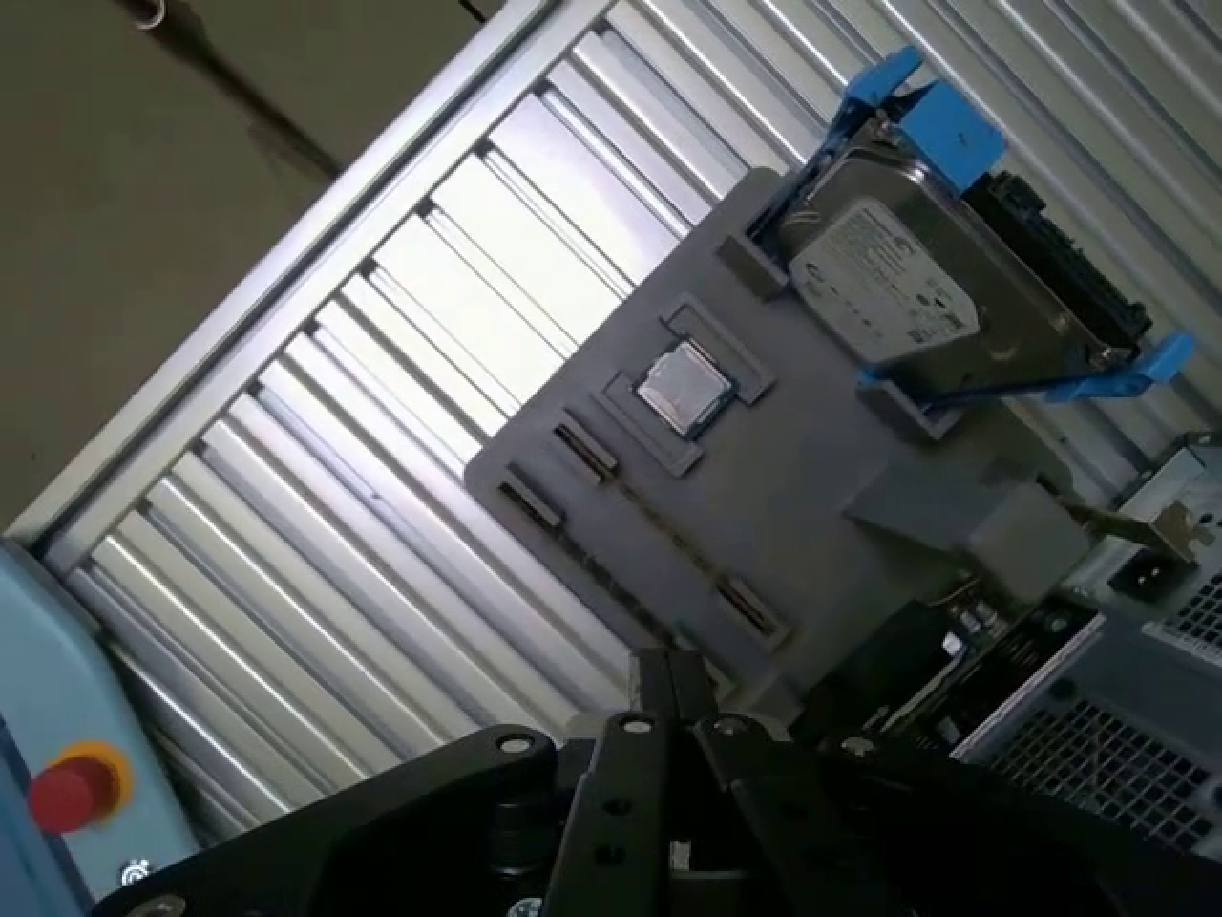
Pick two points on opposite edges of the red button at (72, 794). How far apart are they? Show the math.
Actual span ≈ 2.9 cm
Endpoints: (57, 763), (88, 825)
Span in pixels = √((88 − 57)² + (825 − 763)²) = 69 px
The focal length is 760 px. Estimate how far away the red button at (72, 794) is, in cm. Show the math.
Depth = focal length × actual span ÷ span in pixels = 760 × 2.9 ÷ 69 = 31.9 cm
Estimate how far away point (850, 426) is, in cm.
35.6
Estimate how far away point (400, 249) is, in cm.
35.6
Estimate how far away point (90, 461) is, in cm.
35.7
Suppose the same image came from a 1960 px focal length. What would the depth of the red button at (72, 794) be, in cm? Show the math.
Depth = focal length × actual span ÷ span in pixels = 1960 × 2.9 ÷ 69 = 82.4 cm
